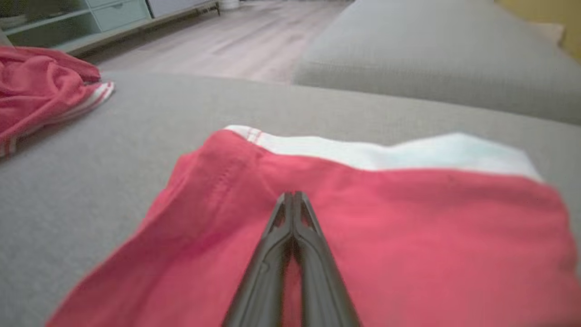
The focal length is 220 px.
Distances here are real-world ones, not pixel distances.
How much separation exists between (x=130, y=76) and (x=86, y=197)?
264mm

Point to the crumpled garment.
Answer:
[40,86]

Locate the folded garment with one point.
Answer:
(408, 236)

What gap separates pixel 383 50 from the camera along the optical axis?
41.4cm

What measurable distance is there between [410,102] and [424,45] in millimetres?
278

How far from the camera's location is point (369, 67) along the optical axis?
1.339ft

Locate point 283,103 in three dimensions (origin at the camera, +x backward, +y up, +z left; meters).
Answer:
(-0.230, 0.081, 0.008)

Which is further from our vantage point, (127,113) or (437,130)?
(127,113)

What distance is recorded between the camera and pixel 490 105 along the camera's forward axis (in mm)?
359

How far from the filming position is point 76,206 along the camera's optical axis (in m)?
0.142

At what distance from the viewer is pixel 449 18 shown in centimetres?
48.5

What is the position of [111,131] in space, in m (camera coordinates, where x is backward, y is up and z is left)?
(-0.206, 0.048, 0.168)

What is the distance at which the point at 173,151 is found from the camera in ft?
0.574

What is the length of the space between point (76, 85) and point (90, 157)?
0.125m

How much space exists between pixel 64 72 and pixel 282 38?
178.5 cm

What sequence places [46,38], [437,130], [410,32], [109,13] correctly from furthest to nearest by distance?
1. [109,13]
2. [46,38]
3. [410,32]
4. [437,130]

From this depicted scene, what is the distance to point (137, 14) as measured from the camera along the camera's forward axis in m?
1.710

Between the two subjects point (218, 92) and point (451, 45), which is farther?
point (451, 45)

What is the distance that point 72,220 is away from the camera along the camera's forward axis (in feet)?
0.441
